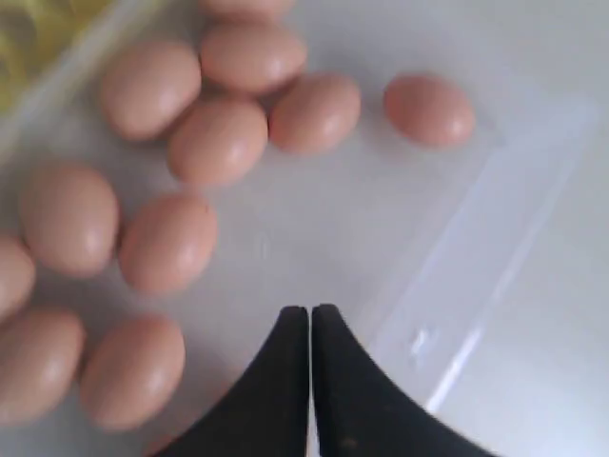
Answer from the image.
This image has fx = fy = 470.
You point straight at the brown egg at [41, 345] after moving 11.4 cm left and 5.4 cm down.
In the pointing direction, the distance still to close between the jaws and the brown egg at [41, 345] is 7.3 cm.
